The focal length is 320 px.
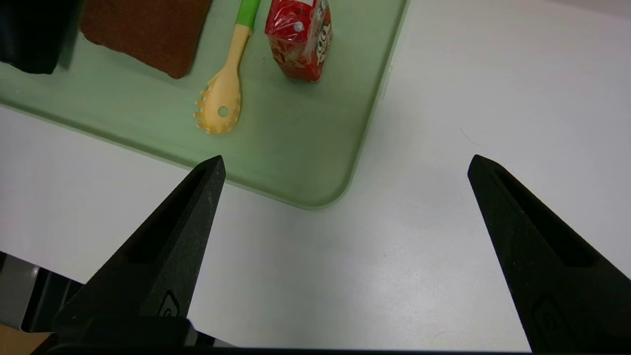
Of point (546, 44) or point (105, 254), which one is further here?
point (105, 254)

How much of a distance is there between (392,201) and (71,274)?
320 millimetres

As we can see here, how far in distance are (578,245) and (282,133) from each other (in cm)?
23.8

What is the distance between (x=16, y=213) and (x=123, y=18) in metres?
0.234

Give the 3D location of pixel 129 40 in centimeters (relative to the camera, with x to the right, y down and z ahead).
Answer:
(-15.0, -11.0, 25.2)

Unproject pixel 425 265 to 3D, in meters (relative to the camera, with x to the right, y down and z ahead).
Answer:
(0.091, 0.073, 0.272)

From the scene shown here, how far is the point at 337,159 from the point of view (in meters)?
0.280

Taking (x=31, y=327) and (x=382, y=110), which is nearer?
(x=382, y=110)

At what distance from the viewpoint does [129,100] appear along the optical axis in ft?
0.997

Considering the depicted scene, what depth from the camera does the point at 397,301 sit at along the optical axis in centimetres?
27.4

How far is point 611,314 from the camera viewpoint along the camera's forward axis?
6.0 centimetres

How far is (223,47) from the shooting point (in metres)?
0.292

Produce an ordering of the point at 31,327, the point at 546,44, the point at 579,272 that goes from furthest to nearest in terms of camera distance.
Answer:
1. the point at 31,327
2. the point at 546,44
3. the point at 579,272

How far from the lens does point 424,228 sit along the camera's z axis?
10.70 inches

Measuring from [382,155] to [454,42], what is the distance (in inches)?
4.45

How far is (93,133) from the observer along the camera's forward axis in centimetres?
30.9

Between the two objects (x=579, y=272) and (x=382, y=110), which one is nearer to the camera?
(x=579, y=272)

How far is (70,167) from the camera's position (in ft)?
1.027

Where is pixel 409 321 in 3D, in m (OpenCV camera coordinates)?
(0.078, 0.122, 0.273)

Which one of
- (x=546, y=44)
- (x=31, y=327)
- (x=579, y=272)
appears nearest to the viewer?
(x=579, y=272)

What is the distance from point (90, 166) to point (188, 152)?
0.104 meters

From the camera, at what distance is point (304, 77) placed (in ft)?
0.878

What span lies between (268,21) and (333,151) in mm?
120
